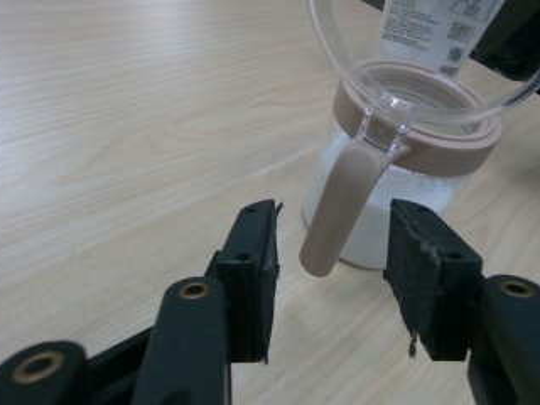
the jar at <404, 179>/point <383, 110> closer to camera: point <383, 110>
Distance (the tan handle at <336, 210>, the jar at <404, 179>): 3.7 cm
direct distance point <383, 110>–point <284, 124>: 17.6 cm
the tan handle at <336, 210> camera distance: 14.5 cm
